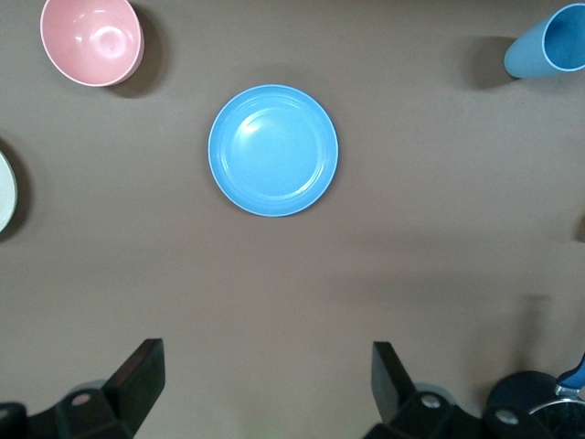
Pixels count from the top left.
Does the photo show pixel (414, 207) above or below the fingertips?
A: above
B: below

A

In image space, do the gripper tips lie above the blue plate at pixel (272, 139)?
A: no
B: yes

A

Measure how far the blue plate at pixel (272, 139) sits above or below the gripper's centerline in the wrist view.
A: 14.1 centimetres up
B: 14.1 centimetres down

A

